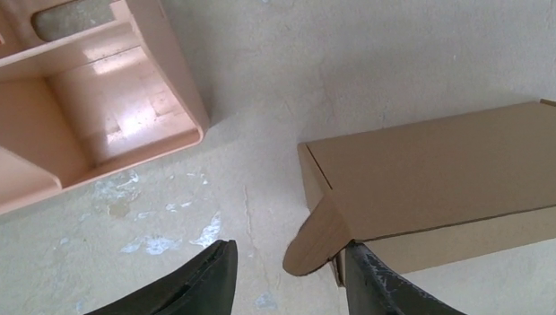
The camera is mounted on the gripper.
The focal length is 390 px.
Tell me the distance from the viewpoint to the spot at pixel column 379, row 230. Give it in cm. about 13.8 centimeters
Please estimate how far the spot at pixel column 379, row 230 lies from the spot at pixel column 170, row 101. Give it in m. about 0.164 meters
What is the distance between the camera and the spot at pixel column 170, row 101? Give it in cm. about 24.9 centimeters
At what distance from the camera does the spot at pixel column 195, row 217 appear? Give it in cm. about 27.2 centimeters
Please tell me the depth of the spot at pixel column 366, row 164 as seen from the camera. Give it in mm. about 202 millimeters
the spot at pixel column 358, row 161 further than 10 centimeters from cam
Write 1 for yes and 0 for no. 1
